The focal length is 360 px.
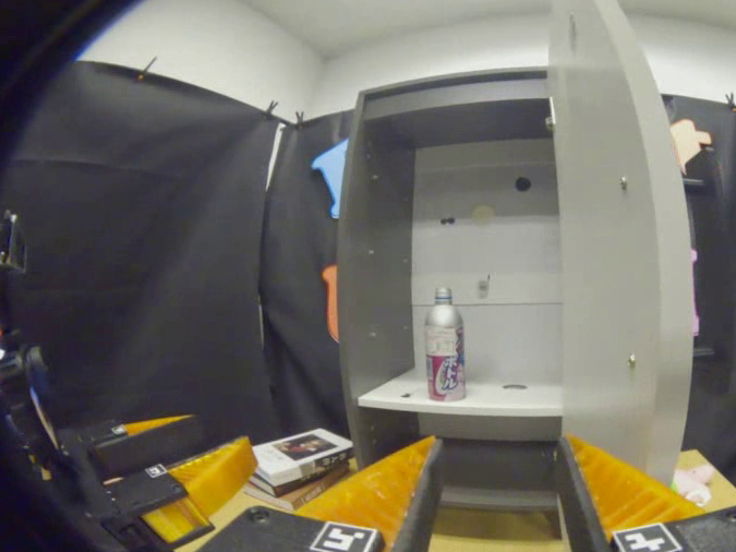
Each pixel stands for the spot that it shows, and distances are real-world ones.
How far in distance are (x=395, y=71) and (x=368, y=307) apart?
1.333 metres

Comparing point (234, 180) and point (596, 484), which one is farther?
point (234, 180)

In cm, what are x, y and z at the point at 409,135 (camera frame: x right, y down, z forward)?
(6.4, -33.3, 68.5)

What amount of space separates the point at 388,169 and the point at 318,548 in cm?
68.0

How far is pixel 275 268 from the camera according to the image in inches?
45.16

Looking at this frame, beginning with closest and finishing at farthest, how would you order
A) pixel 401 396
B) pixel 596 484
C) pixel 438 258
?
pixel 596 484 < pixel 401 396 < pixel 438 258

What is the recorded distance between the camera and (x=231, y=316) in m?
1.035

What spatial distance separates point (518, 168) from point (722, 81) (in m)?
1.101

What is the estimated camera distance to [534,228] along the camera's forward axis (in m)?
0.634

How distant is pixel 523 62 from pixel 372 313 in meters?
1.272

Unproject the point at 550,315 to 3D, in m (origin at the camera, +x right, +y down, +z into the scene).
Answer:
(0.346, 0.086, 0.599)

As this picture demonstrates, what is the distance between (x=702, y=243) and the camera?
0.627 meters

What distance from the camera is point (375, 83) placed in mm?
1361

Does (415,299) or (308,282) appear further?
(308,282)

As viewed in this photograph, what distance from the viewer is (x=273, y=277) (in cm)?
114.6

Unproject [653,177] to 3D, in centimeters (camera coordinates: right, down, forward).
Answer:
(9.5, -4.4, 8.8)

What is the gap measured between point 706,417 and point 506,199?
0.929 m

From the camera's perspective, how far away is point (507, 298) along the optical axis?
2.106 ft

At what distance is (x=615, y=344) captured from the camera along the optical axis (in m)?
0.139

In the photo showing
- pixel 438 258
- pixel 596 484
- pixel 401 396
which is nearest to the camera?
pixel 596 484

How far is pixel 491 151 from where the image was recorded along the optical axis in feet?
2.293

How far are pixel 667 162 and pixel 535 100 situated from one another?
50.9cm

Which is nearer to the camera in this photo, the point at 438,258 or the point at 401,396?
the point at 401,396
